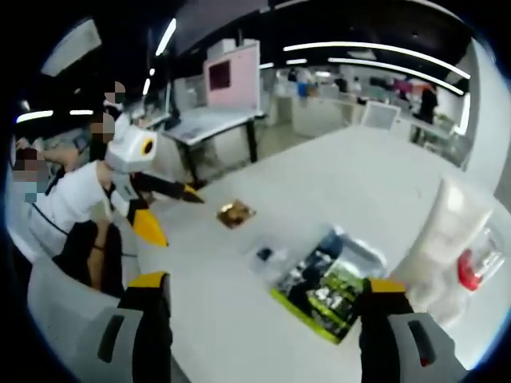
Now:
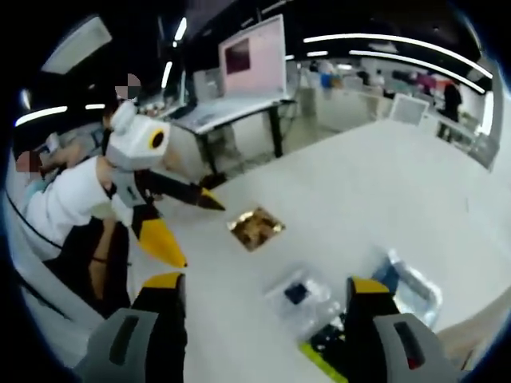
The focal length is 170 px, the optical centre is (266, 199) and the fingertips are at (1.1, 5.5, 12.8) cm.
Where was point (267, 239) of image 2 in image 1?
[243, 221]
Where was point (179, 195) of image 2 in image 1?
[166, 192]
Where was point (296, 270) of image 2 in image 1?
[265, 239]
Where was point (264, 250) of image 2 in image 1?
[241, 228]
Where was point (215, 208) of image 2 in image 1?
[197, 202]
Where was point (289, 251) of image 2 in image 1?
[260, 228]
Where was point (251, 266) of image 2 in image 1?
[230, 240]
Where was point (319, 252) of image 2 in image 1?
[282, 228]
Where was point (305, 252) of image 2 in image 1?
[273, 228]
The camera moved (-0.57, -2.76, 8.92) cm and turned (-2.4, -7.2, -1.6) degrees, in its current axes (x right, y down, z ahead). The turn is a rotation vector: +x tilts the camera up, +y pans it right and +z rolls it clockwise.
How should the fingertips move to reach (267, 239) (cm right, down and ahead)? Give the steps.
Same point in image 1: (243, 221)
Lens distortion: small
Corrected for the turn = (243, 221) rotated by (2.4, 7.2, 1.6) degrees = (264, 213)
Disparity in y = 213 − 239 = -26 px
Pixels from centre = 213 − 199 = 14 px
Depth = (focal length × move down − pixels from centre × move ahead) ÷ disparity = (170 × (-2.76) − 14 × 8.92) ÷ (-26) = (-469.2 − 124.88) ÷ (-26) = -594.08 ÷ (-26) = 22.8 cm
Right of the camera ≈ 0.2 cm
Down from the camera ≈ 5.5 cm
From the fingertips = (right, down, depth) − fingertips = (0.2, 5.5, 22.8) − (1.1, 5.5, 12.8) = (-0.9, 0.0, 10.0) cm
Is that point where the fingertips would close? no
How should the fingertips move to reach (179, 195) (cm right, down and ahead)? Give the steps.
Same point in image 1: (166, 192)
Lens distortion: too large to triangulate
Depth ≈ 22.4 cm
Right of the camera ≈ -12.6 cm
Down from the camera ≈ -0.5 cm
From the fingertips = (right, down, depth) − fingertips = (-12.6, -0.5, 22.4) − (1.1, 5.5, 12.8) = (-13.7, -6.0, 9.6) cm
Is that point where the fingertips would close? no
